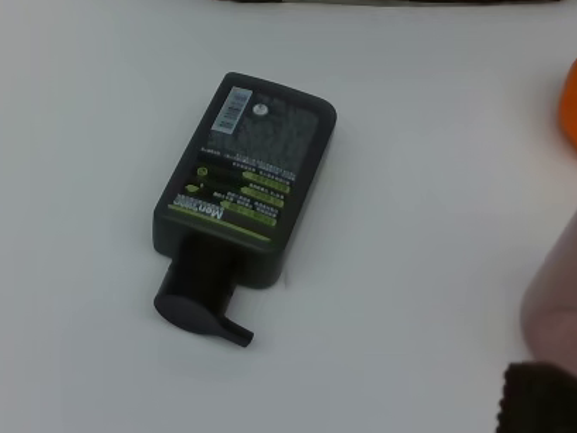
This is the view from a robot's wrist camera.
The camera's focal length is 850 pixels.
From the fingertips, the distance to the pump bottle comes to 294 mm.
